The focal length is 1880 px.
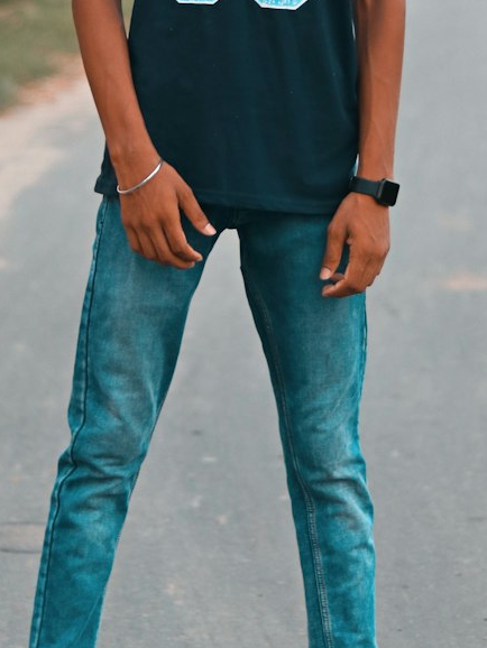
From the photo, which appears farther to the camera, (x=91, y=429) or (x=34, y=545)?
(x=34, y=545)

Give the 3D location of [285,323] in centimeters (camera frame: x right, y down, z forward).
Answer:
(7, 0, 326)

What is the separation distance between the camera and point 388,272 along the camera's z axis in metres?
7.77

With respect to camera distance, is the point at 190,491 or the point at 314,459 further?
the point at 190,491

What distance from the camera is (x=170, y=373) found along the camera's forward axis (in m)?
3.33

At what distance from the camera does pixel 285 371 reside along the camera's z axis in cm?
330

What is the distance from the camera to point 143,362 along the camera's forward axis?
126 inches

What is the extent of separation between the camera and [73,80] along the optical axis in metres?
13.4

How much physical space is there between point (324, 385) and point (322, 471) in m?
0.16

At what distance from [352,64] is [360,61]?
1 cm

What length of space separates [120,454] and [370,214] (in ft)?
1.94

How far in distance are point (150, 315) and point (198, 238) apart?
154mm

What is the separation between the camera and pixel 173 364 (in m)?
3.30

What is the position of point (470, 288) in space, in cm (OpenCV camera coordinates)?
(90, -14, 747)

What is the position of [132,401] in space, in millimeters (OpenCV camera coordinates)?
(-187, 131, 3212)

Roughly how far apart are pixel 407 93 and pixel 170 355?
9199 millimetres

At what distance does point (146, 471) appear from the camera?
5.34m

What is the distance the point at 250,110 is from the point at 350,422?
1.95 ft

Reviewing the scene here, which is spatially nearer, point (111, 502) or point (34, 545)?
point (111, 502)

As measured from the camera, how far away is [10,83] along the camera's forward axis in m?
12.3

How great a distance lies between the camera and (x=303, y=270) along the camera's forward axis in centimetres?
320
